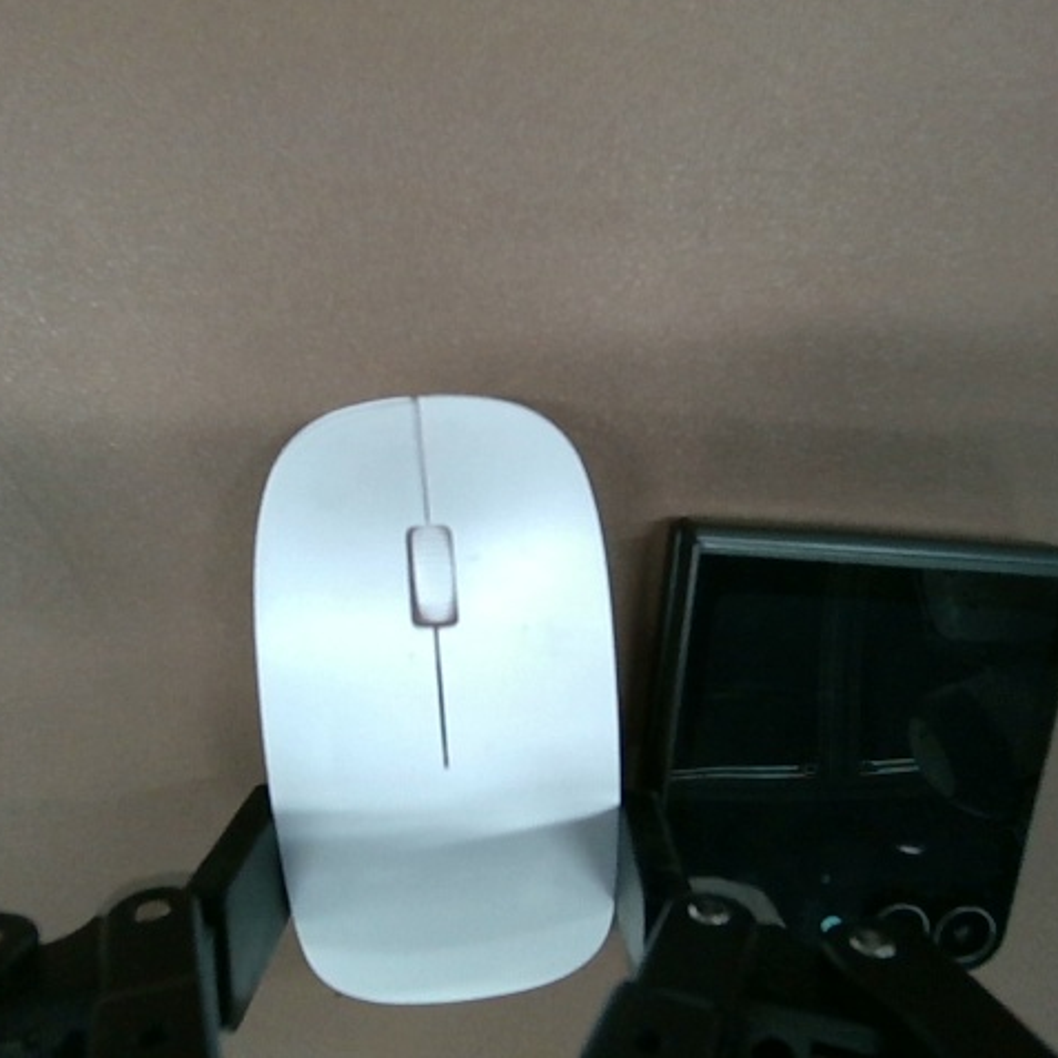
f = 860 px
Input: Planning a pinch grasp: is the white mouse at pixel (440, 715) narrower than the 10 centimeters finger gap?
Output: Yes
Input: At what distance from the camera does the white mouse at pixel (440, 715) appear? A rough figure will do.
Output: 5 inches
